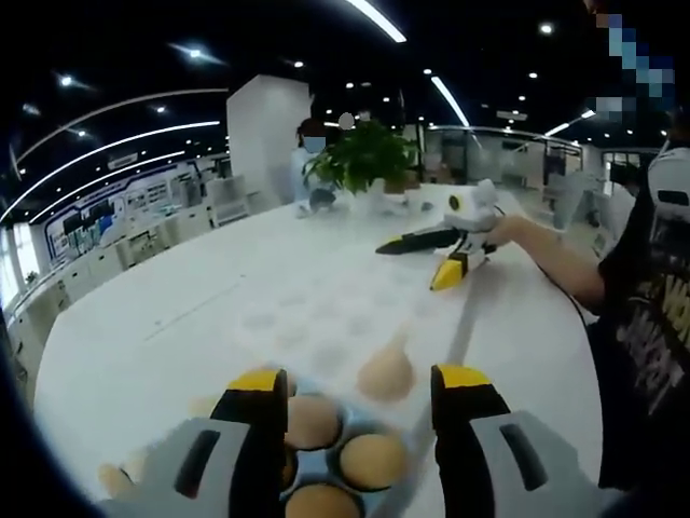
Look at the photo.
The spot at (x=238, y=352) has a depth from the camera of 9.2 in.
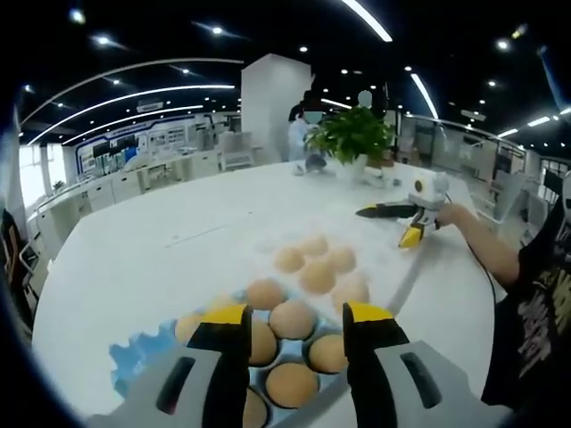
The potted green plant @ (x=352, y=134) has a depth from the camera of 25.8 in.
